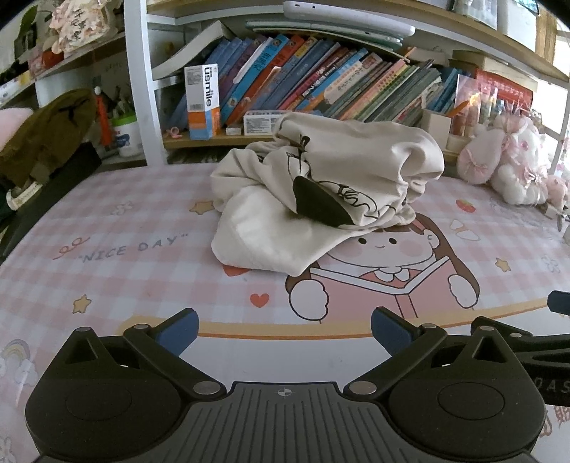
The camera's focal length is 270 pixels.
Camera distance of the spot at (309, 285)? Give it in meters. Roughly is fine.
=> 0.24 meters
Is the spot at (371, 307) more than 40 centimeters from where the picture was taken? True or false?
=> False
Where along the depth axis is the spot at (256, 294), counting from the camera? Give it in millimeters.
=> 232 millimeters
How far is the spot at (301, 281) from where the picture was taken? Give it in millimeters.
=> 244 millimeters
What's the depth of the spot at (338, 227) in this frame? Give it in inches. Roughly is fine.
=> 11 inches
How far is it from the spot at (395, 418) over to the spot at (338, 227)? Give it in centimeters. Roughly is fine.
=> 24 centimeters
